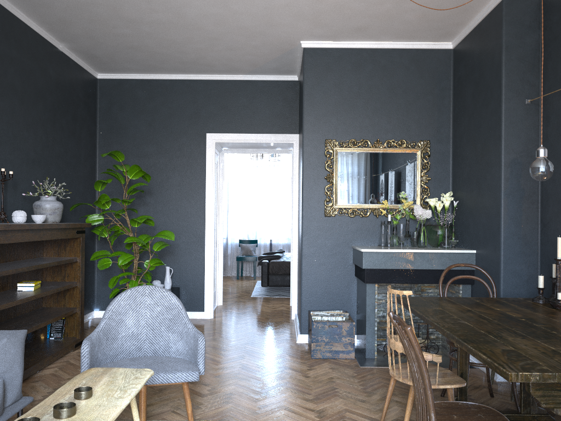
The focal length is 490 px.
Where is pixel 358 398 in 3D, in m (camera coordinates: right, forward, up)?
(0.53, 3.33, -1.23)

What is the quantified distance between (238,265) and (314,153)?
5461mm

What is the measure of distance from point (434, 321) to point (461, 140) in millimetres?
2722

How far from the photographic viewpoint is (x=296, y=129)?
600 cm

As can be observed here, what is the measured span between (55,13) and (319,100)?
251 cm

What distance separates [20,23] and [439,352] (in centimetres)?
478

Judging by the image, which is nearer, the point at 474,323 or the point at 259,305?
the point at 474,323

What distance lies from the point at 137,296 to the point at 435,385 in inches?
68.5

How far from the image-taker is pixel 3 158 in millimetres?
4013

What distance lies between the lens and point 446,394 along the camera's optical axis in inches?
135

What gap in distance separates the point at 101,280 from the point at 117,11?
10.6 feet

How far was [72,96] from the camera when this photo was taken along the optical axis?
17.4ft

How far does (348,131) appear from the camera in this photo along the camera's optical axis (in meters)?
4.86

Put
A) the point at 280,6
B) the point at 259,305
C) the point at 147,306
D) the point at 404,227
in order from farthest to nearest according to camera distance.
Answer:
1. the point at 259,305
2. the point at 404,227
3. the point at 280,6
4. the point at 147,306

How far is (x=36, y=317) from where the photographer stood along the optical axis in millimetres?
4135

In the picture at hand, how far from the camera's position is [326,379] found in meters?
3.73

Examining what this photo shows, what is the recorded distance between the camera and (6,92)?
4.04m

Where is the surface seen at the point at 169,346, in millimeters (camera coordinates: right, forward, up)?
(-657, 2875, -760)

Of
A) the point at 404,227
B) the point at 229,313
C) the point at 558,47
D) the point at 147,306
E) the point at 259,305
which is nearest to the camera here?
the point at 147,306

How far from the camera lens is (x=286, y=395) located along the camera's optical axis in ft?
11.1

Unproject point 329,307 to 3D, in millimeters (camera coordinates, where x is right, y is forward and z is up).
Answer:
(490, 4856, -889)

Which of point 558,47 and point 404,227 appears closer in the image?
point 558,47

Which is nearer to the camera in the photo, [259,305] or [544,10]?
[544,10]
